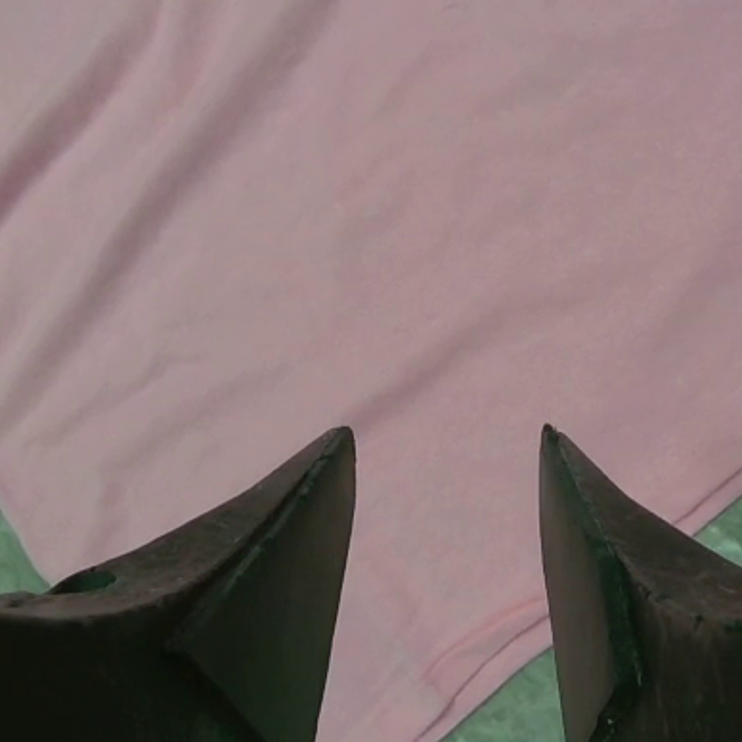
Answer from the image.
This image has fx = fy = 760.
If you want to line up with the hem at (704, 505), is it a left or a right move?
right
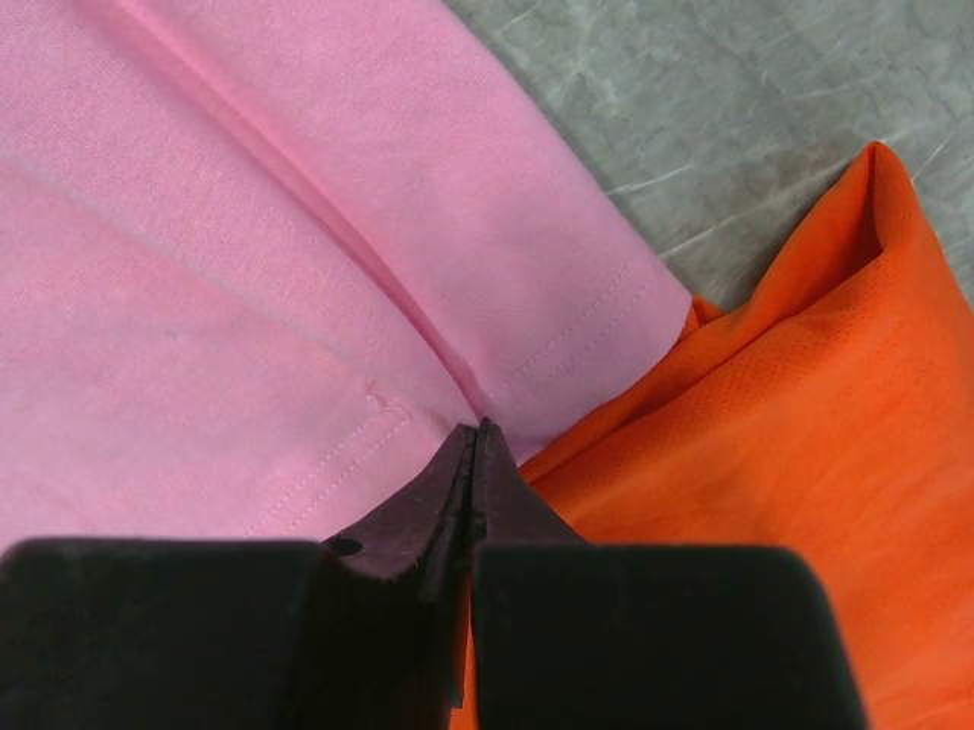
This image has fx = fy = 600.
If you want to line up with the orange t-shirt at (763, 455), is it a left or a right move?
right
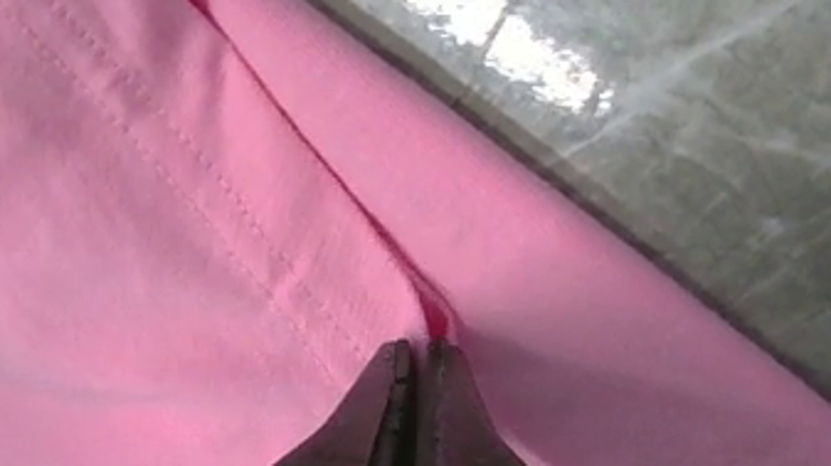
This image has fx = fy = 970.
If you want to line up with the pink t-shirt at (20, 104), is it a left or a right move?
left
